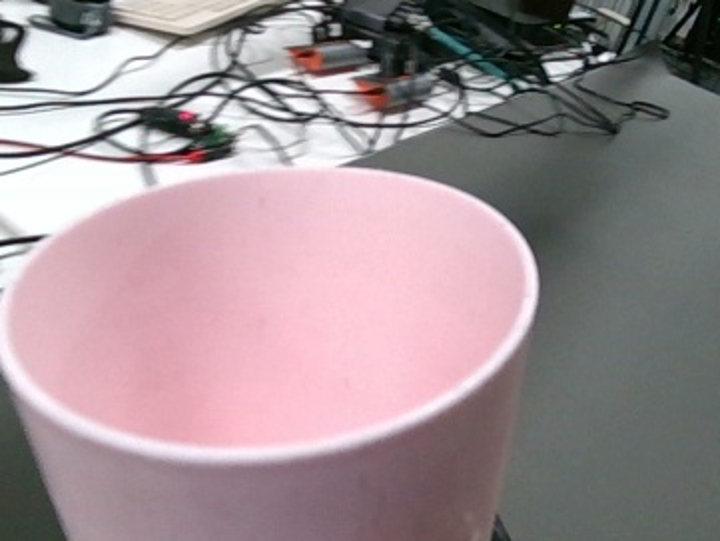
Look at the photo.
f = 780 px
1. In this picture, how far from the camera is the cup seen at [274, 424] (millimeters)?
Approximately 152 mm.
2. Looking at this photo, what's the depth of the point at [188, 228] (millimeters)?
Somewhere near 130 mm.
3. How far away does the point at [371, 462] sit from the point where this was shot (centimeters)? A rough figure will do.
Maybe 8 cm.
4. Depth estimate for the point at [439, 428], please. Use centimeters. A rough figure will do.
I'd estimate 8 cm.
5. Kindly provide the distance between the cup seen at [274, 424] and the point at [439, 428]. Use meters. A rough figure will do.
Roughly 0.08 m.
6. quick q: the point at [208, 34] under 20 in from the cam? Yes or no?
No
